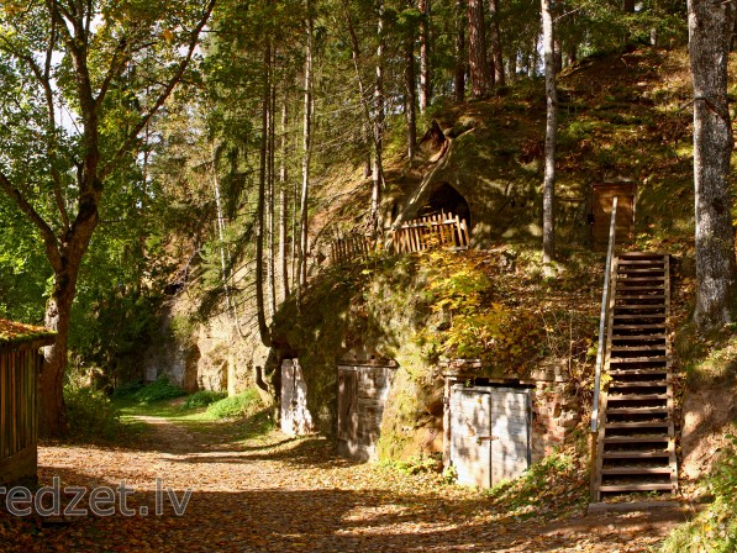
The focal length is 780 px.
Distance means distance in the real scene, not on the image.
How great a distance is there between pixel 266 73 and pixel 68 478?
13183 millimetres

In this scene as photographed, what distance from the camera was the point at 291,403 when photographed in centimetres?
2299

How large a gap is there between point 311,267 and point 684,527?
73.9ft

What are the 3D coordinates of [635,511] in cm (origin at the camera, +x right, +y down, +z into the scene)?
(346, 305, 983)

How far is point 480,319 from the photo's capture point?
14873 millimetres

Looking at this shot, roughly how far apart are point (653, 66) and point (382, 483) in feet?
58.2

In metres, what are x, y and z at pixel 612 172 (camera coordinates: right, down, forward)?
(6.40, -2.74, 19.89)

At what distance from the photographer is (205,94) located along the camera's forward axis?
19.9 m

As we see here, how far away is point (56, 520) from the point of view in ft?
33.8

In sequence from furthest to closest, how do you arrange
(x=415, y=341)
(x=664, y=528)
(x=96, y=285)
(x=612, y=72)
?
1. (x=96, y=285)
2. (x=612, y=72)
3. (x=415, y=341)
4. (x=664, y=528)

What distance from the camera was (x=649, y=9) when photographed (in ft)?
83.8

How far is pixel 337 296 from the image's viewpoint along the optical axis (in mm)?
20286

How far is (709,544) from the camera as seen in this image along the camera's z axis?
769cm

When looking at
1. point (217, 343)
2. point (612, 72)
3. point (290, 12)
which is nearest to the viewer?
point (290, 12)

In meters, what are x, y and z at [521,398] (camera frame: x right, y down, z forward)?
(2.72, 2.16, 13.63)

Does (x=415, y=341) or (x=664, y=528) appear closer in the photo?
(x=664, y=528)

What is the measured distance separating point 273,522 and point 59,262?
9450mm

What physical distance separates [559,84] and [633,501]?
18.3m

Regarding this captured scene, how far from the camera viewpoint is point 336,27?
26.2 meters

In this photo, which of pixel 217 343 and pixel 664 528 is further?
pixel 217 343

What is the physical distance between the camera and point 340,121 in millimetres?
30327

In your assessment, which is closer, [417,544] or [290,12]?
[417,544]

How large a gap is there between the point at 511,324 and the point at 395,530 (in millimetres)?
4975
